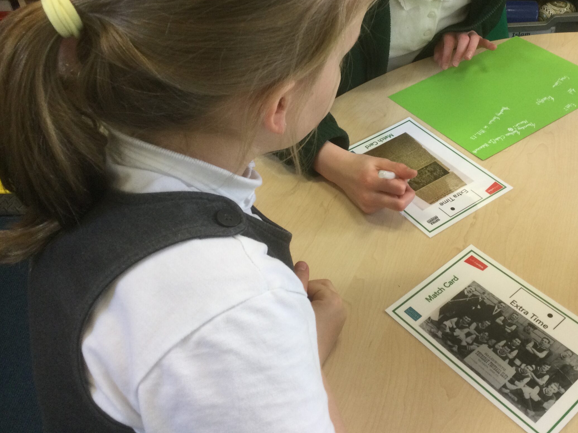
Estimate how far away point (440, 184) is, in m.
0.838
